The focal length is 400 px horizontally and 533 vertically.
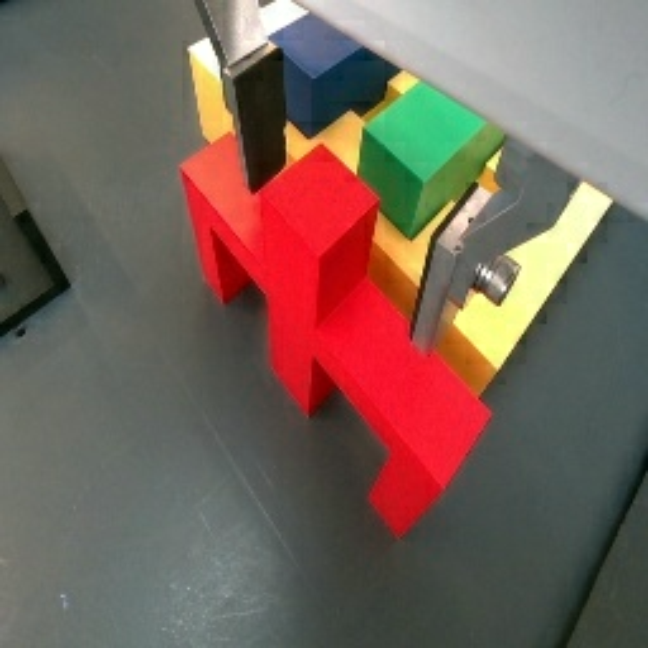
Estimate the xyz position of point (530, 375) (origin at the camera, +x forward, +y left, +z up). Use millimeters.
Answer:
(226, -123, -23)

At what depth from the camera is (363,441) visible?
206 millimetres

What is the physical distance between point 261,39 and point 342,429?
0.140m

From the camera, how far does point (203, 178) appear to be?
183 millimetres

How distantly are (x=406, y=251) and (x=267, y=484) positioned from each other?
10.9cm

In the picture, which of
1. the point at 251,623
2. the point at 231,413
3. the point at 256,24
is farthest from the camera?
the point at 231,413

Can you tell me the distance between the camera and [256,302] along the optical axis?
237 mm

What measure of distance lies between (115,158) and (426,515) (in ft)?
0.882

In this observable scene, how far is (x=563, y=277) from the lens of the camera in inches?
10.14

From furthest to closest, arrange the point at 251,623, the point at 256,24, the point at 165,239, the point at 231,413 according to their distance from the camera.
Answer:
the point at 165,239
the point at 231,413
the point at 251,623
the point at 256,24

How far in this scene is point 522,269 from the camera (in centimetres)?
18.7

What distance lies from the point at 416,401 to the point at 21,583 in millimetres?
179

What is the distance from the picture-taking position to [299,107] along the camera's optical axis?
0.213 m

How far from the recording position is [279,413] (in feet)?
0.687

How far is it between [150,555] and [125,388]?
0.068 m

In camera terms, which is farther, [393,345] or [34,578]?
[34,578]

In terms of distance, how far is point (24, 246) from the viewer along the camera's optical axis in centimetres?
24.0

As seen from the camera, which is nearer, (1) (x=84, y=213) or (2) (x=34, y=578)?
(2) (x=34, y=578)

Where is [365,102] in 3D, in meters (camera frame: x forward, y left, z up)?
(0.238, -0.030, 0.101)

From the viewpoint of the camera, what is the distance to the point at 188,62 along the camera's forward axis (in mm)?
331

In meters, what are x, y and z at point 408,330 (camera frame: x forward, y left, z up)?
(0.155, -0.036, -0.002)

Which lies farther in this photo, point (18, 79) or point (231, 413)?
point (18, 79)

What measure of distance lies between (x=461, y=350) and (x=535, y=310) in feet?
0.121
